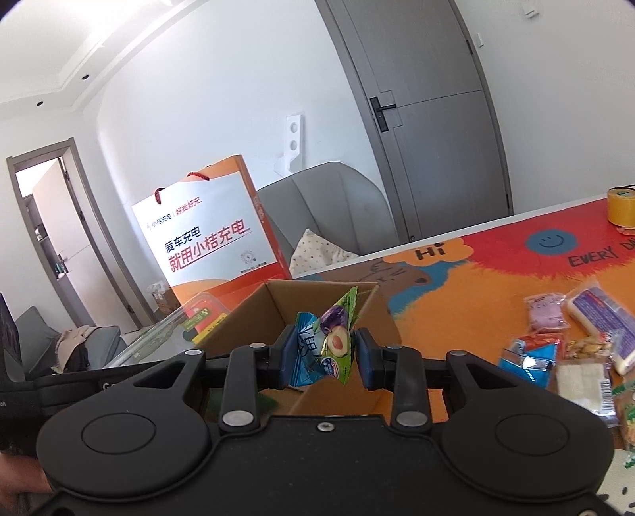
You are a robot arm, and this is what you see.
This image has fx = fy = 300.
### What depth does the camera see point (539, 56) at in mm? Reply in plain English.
The distance between the lens and point (539, 56) is 780 mm.

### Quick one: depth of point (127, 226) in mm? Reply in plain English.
The range from the camera to point (127, 226) is 2289 mm.

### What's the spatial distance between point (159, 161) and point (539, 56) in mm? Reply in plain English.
The straight-line distance between point (159, 161) and point (539, 56) is 2554 mm.

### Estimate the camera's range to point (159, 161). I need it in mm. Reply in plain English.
The distance from the camera to point (159, 161) comes out to 2005 mm.

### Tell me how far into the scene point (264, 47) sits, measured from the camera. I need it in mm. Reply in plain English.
In this image, the depth of point (264, 47) is roughly 1572 mm.

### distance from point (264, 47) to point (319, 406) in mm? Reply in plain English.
The 3D distance between point (264, 47) and point (319, 406) comes to 2102 mm.

